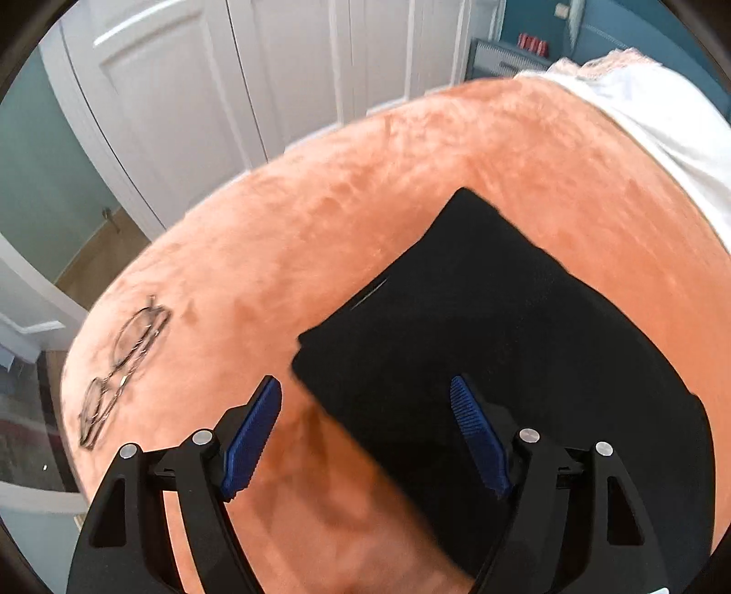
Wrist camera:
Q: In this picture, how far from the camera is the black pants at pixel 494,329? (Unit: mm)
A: 154 mm
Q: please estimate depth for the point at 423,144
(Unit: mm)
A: 242 mm
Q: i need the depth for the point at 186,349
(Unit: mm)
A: 146 mm
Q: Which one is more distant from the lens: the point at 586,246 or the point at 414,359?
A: the point at 586,246
